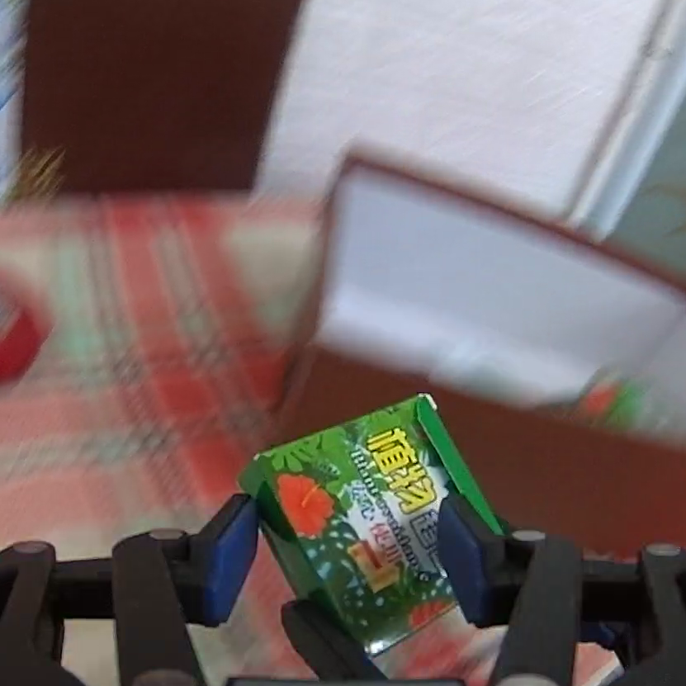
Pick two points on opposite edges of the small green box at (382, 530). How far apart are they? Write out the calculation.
Real size ≈ 5.4 cm
Edge pixels: (325, 428), (434, 621)
Size in the image = sqrt((434 - 325)^2 + (621 - 428)^2) = 222 px
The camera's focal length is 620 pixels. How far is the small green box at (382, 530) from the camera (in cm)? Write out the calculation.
Depth = focal length * real size / size in the image = 620 * 5.4 / 222 = 15.1 cm
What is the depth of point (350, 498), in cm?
14.3
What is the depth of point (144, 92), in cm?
39.2
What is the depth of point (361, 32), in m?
0.47
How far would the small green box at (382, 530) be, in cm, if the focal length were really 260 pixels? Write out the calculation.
Depth = focal length * real size / size in the image = 260 * 5.4 / 222 = 6.3 cm
